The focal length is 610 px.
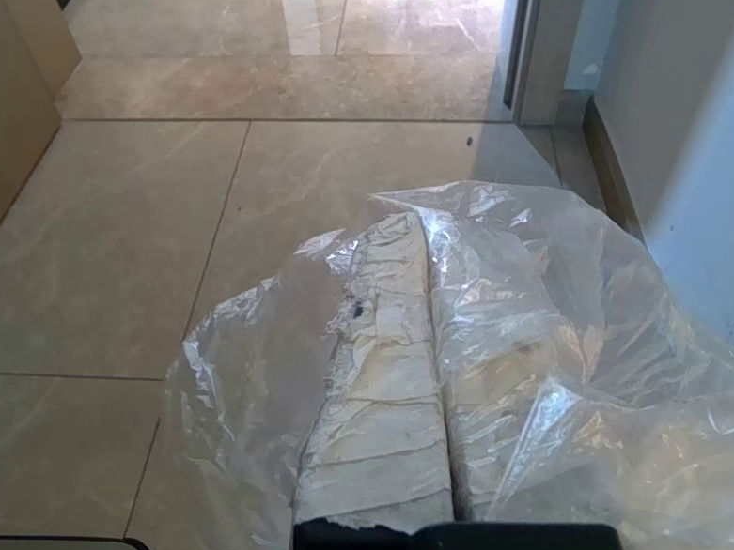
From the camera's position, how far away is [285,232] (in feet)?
3.46

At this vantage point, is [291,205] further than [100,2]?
No

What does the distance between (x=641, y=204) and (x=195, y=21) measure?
1.18 m

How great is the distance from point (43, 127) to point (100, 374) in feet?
2.00

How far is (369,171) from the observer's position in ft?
3.77

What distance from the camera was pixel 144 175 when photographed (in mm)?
1168

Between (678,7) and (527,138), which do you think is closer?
(678,7)

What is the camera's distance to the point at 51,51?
130.0cm

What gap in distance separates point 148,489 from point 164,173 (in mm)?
621

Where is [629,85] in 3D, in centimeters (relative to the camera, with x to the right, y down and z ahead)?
(43.2, -31.3, 99.5)

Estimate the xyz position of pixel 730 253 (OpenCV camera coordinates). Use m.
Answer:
(0.419, -0.024, 0.695)

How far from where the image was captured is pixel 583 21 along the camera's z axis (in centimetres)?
105.9

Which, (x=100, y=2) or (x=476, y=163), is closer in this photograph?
(x=476, y=163)

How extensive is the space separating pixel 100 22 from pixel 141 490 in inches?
50.48

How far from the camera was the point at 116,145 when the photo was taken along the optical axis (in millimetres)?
1228

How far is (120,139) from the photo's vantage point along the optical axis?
4.071ft

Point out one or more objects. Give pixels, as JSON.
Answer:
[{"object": "trash bag", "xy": [612, 381]}]

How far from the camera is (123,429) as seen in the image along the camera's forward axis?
830mm
